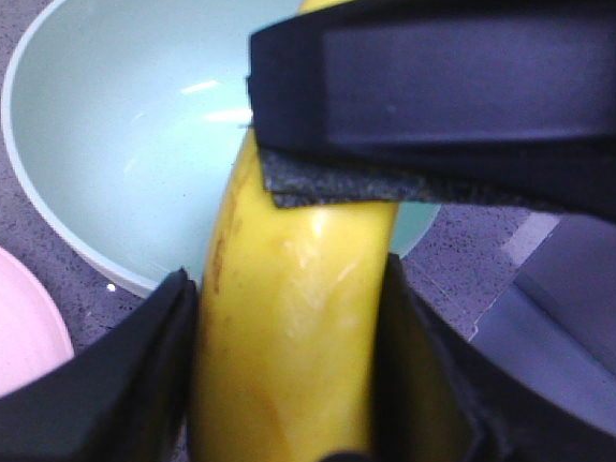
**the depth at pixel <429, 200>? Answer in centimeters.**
Approximately 9.7 centimeters

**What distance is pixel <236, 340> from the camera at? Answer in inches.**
Approximately 4.1 inches

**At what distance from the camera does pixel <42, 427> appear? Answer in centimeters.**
Approximately 6.5 centimeters

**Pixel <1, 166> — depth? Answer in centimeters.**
Approximately 28.8 centimeters

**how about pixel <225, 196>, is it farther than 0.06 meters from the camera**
Yes

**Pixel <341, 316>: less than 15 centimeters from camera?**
Yes

